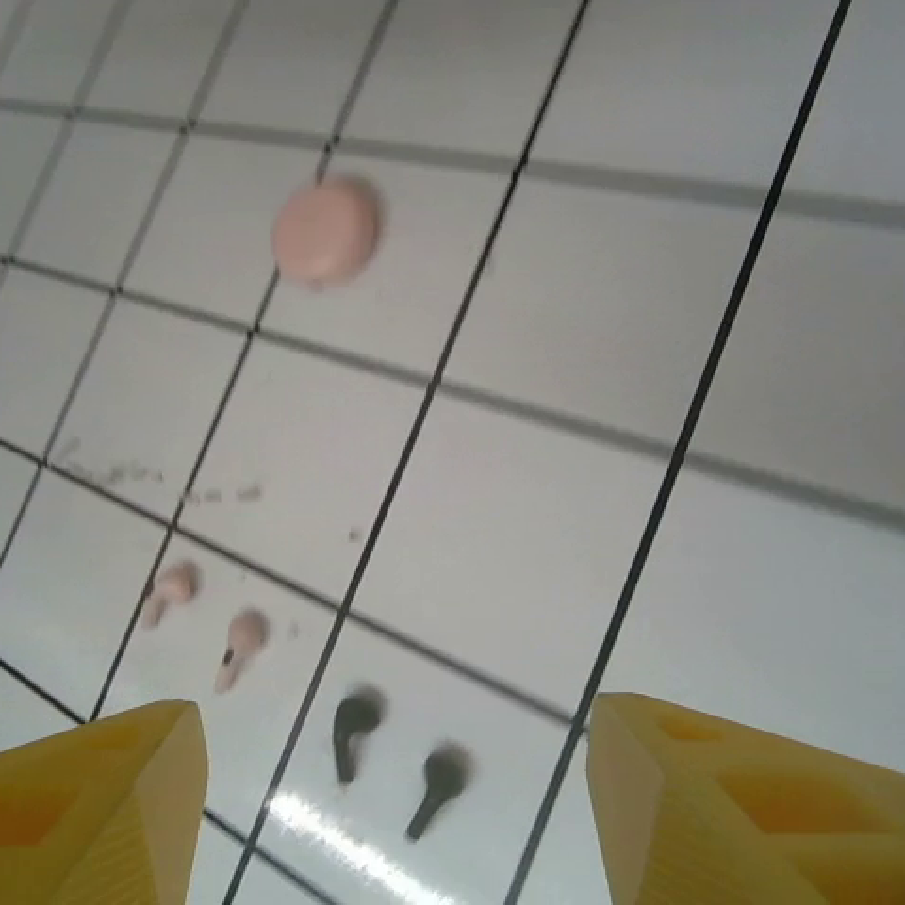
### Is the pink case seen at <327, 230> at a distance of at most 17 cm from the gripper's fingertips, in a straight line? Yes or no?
No.

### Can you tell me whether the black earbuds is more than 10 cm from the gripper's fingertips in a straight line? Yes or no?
Yes.

